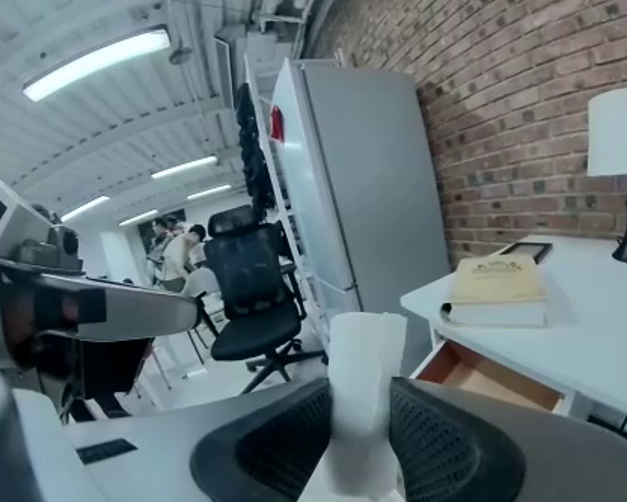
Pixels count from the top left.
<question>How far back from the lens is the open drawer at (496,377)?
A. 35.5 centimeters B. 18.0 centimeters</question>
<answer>A.</answer>
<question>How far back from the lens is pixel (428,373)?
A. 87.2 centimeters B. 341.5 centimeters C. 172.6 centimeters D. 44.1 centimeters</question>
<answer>D.</answer>
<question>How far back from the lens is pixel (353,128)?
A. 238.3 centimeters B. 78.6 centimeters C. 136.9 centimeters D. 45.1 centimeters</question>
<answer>B.</answer>
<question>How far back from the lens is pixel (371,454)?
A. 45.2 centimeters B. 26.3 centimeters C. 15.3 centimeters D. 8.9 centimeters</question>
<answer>D.</answer>
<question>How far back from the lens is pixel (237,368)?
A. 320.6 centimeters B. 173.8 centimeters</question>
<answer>B.</answer>
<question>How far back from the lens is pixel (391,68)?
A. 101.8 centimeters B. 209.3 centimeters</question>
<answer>A.</answer>
